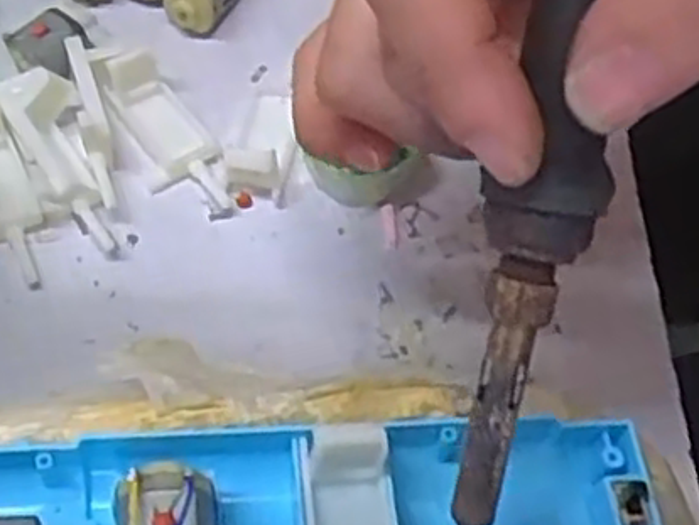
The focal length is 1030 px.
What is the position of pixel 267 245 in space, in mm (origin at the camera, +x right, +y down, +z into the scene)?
(-24, -5, 297)

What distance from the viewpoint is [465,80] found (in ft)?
0.561

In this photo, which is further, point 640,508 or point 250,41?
point 250,41

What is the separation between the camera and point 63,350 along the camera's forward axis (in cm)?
27.1

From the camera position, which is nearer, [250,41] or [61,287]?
[61,287]

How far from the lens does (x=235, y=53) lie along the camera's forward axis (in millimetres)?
338

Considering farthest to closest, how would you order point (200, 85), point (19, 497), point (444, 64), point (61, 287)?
point (200, 85)
point (61, 287)
point (19, 497)
point (444, 64)

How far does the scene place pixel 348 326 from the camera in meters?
0.285

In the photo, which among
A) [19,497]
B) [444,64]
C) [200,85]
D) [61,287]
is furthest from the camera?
[200,85]

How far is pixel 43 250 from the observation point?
11.27 inches

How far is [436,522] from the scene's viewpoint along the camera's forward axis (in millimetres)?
225

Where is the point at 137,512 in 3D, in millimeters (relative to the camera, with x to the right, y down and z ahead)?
(-42, 49, 202)

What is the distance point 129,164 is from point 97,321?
0.055 metres

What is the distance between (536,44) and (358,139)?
0.053 m

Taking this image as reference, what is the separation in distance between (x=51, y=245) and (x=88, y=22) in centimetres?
8.3

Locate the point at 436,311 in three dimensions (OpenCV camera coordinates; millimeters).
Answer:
(24, 14, 290)

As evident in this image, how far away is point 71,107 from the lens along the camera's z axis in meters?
0.312

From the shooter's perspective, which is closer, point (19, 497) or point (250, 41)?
point (19, 497)

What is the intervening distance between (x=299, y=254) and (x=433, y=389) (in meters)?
0.080

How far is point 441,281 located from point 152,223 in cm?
8.5

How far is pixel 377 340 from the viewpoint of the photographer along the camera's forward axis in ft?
0.932

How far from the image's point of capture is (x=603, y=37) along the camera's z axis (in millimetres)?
170

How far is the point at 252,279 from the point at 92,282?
0.045 metres
